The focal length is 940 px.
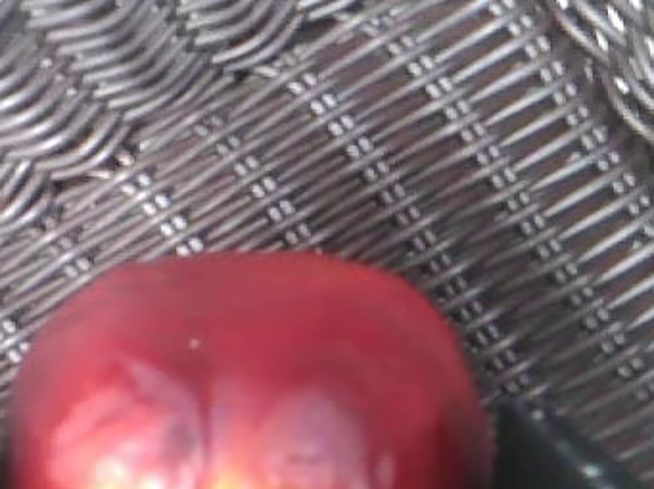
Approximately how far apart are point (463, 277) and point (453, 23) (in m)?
0.056

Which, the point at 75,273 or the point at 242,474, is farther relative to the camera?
the point at 75,273

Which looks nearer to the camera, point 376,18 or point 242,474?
point 242,474

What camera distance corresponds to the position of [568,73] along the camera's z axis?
0.215 m

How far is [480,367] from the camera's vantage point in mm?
213

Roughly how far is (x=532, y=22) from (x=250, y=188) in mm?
72

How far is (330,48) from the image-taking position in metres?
0.209

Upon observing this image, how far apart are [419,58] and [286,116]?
0.032m

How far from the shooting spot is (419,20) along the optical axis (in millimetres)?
210

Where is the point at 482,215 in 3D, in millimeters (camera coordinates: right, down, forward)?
(34, -6, 213)

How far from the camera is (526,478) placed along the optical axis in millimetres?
110

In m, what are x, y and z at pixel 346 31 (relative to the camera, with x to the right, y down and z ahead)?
(0.004, -0.047, 0.209)

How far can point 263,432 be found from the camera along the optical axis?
99 mm

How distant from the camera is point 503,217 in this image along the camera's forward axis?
214mm

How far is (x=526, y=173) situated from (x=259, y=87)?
0.203 ft

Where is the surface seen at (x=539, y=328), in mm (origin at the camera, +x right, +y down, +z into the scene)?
(46, 18, 214)

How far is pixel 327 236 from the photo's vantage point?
208 millimetres

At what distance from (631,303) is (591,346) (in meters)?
0.013

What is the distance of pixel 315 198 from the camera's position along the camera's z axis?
0.209 m

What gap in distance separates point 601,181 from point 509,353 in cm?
4.3
